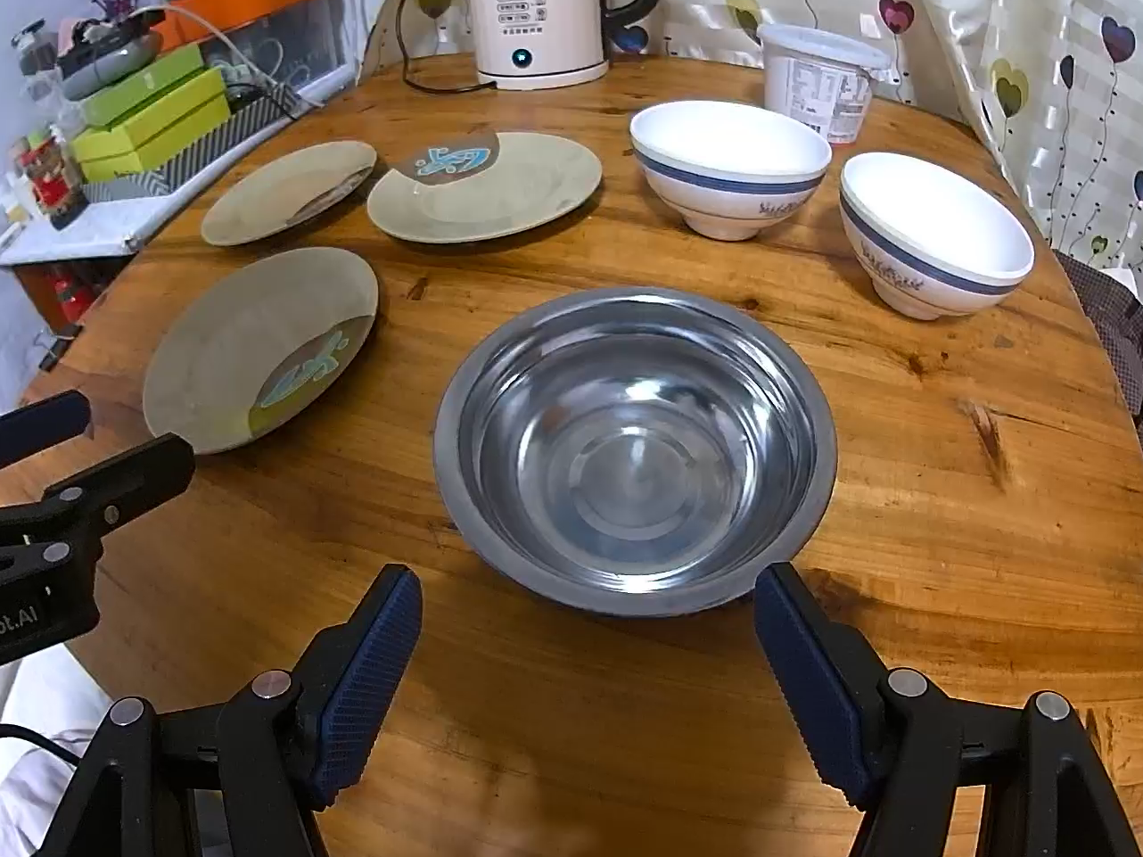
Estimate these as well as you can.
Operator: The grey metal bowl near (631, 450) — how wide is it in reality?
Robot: about 127 mm
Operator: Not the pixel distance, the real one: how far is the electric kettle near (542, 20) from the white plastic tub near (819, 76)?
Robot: about 267 mm
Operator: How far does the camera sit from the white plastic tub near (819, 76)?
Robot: about 336 mm
